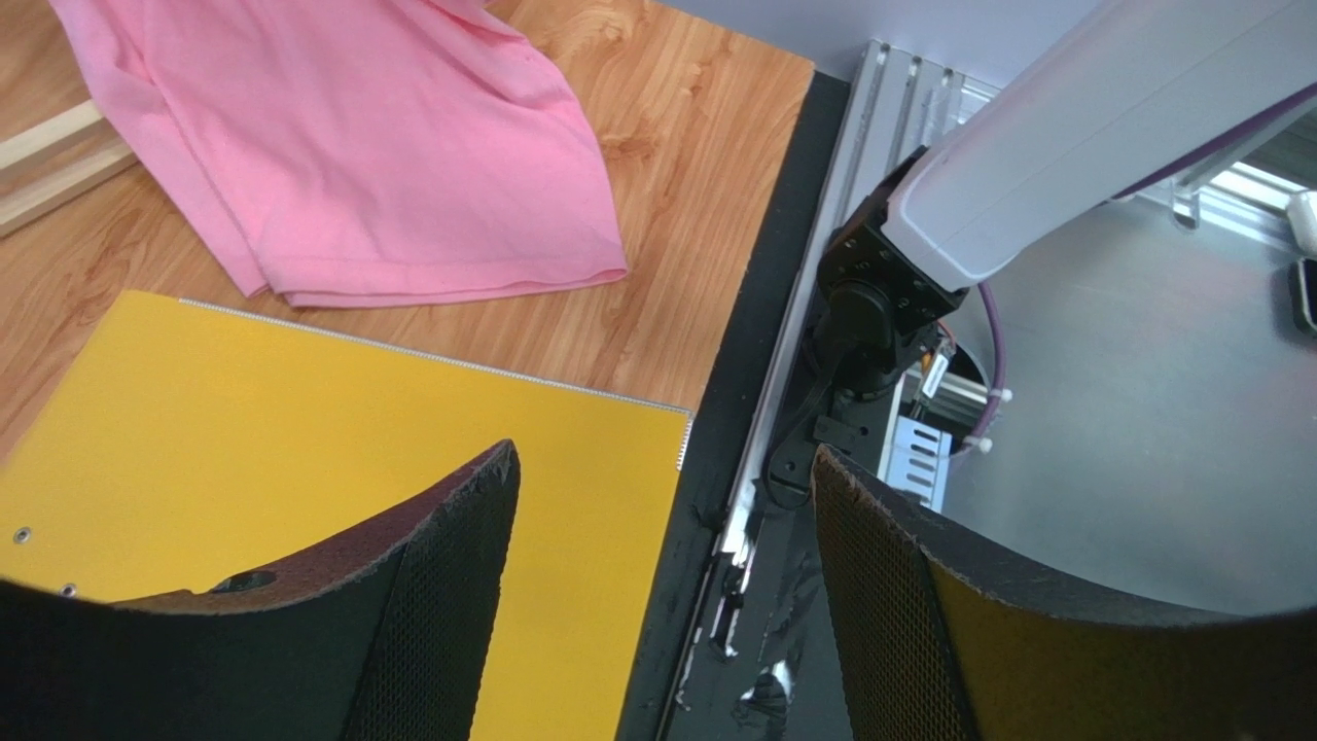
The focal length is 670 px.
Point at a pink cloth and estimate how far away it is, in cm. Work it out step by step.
Position in the image: (358, 135)
Endpoints: (136, 153), (599, 153)
Span in pixels = 599 − 136 = 463 px
Real span ≈ 29.1 cm
Distance from the camera = focal length × real span / span in pixels = 670 × 29.1 / 463 = 42.1 cm
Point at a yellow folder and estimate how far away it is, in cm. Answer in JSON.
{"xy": [235, 430], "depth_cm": 28.8}
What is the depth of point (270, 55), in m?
0.438
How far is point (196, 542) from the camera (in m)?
0.269
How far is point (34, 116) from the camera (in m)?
0.431
